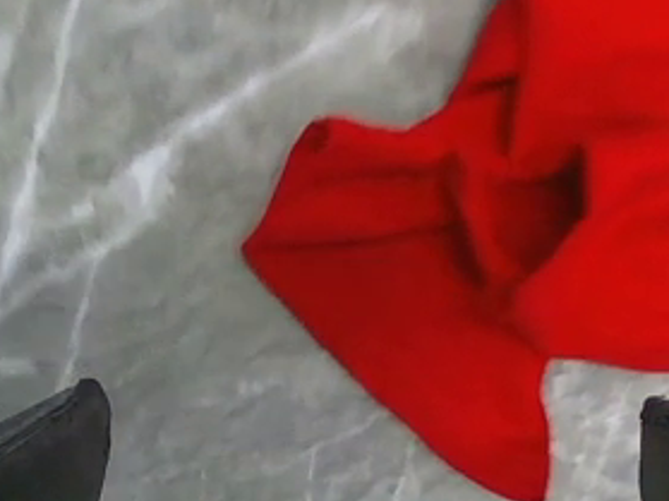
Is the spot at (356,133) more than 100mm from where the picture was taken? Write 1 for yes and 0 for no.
1
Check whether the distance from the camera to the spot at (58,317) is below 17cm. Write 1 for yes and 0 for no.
0
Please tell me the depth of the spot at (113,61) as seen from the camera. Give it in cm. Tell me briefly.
Measured from the camera, the spot at (113,61) is 23.3cm away.
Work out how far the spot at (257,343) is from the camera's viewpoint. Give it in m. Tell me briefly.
The spot at (257,343) has a depth from the camera of 0.253m.
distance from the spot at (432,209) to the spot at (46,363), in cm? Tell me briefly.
The segment joining the spot at (432,209) and the spot at (46,363) has a length of 10.5cm.
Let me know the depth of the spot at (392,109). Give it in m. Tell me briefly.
The spot at (392,109) is at a depth of 0.269m.
